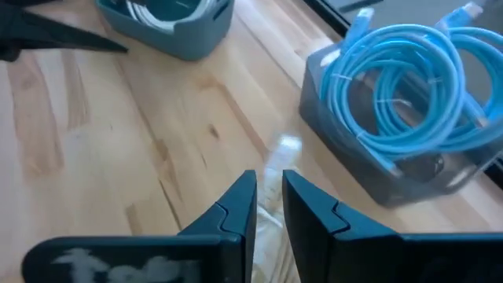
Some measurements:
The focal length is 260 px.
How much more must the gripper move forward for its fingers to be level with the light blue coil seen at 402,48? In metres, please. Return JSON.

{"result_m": 0.197}

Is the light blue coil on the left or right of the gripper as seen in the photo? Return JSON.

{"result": "right"}

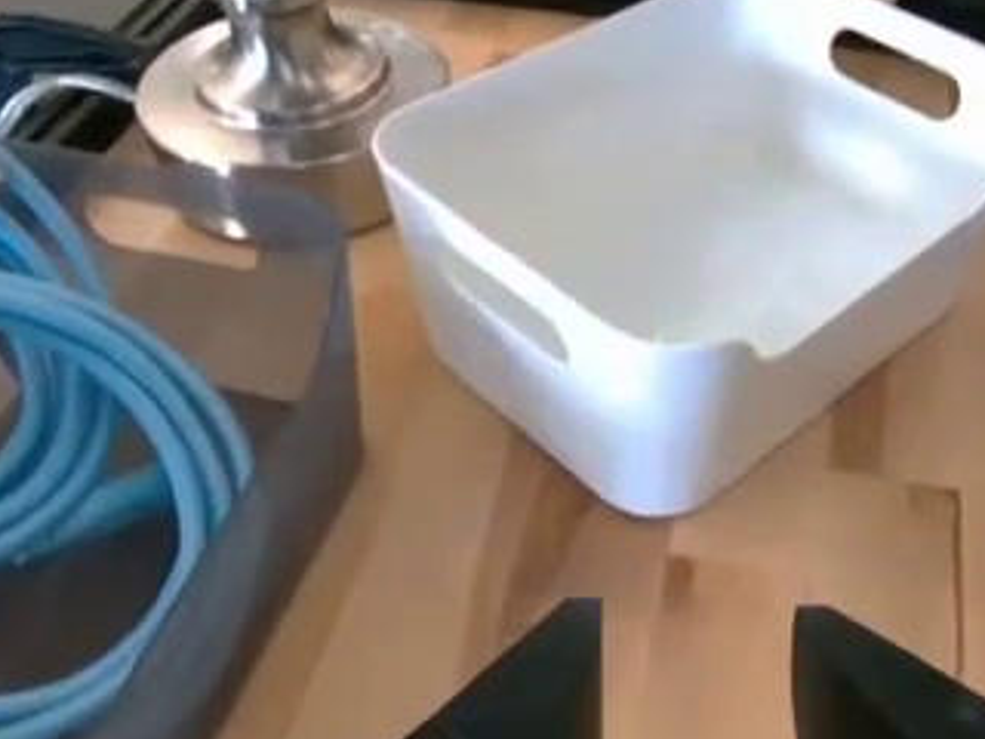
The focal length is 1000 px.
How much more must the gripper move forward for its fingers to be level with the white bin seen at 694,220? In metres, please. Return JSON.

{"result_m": 0.306}

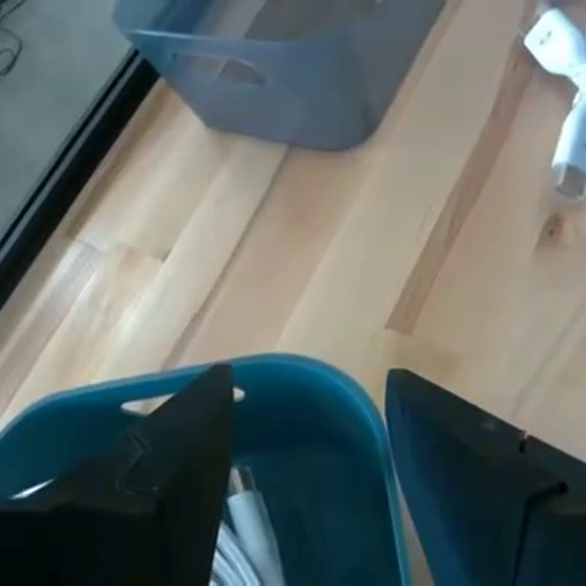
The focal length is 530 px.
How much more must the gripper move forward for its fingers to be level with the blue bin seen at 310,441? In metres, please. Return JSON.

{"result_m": 0.092}

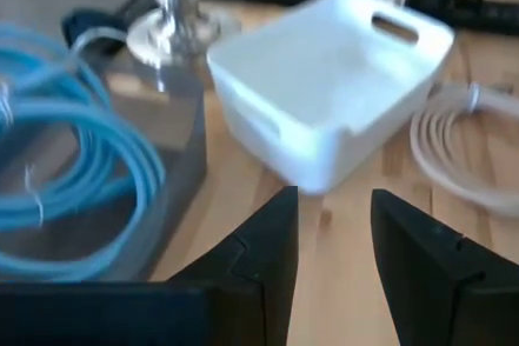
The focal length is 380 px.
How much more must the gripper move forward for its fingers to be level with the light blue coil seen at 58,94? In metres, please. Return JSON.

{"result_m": 0.157}

